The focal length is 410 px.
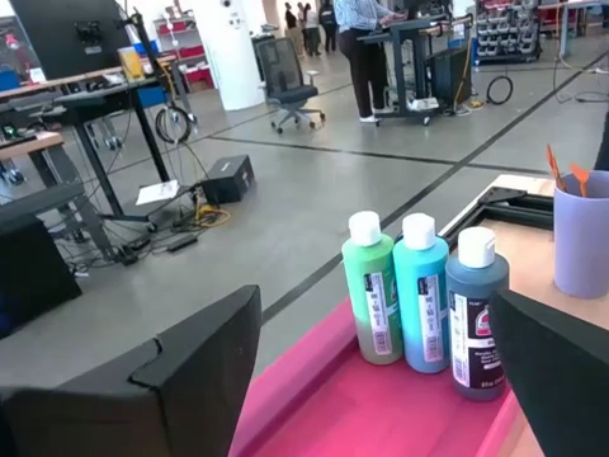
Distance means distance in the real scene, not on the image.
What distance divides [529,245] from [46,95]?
10.959 ft

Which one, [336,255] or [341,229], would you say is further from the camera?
[341,229]

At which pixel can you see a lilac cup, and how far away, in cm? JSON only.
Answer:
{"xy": [590, 232], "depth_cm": 40.4}

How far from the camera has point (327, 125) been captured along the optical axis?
4672mm

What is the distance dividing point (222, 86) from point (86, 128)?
3.47 metres

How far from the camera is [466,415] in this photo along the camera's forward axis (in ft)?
1.16

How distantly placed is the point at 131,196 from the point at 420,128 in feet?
8.85

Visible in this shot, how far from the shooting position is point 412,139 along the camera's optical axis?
12.245 ft

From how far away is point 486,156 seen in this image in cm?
303.8

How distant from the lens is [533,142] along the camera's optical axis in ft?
10.08

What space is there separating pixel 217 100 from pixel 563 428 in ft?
23.45

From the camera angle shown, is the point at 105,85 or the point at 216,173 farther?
the point at 216,173

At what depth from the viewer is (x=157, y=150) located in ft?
11.03

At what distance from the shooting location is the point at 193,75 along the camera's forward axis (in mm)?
6654

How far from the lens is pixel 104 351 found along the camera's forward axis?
1.97 metres

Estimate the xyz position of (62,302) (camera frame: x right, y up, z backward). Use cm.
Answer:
(-136.1, -42.0, -242.2)

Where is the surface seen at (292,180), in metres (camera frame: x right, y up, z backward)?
(-0.093, 0.390, -3.401)

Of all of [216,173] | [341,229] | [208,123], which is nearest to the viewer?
[341,229]
